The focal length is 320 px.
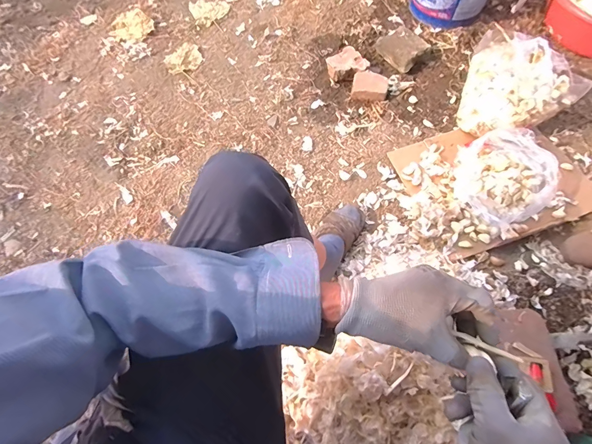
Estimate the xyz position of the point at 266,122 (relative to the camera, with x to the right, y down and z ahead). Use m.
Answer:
(-0.099, -0.330, 1.069)

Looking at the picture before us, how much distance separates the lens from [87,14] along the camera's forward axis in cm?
146.1

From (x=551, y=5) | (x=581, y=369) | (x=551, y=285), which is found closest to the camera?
(x=581, y=369)

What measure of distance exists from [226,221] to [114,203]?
30.72 inches

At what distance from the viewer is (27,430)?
21.3 cm

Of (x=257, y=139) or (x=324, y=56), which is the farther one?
(x=324, y=56)

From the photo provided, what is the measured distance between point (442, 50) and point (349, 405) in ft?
4.087

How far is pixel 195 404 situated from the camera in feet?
1.211

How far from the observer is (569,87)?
0.892 meters

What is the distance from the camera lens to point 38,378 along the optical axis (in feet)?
0.730

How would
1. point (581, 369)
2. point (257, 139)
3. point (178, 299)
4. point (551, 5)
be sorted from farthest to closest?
point (551, 5), point (257, 139), point (581, 369), point (178, 299)

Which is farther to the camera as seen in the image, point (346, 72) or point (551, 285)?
point (346, 72)

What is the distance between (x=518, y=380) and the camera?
293mm

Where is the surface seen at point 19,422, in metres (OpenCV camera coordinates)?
(-0.179, 0.130, 0.209)

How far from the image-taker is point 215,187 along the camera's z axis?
36.7cm

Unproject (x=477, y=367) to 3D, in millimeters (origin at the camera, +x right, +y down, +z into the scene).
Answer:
(162, 130, 287)

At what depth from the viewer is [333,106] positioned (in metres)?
1.101

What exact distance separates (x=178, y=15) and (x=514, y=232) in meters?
1.508

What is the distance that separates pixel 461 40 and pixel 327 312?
135.3 centimetres

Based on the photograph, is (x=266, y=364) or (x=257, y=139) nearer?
(x=266, y=364)

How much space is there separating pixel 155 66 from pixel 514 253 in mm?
1375

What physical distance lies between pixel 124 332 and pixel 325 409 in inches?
19.12

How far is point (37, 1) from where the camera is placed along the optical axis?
59.90 inches
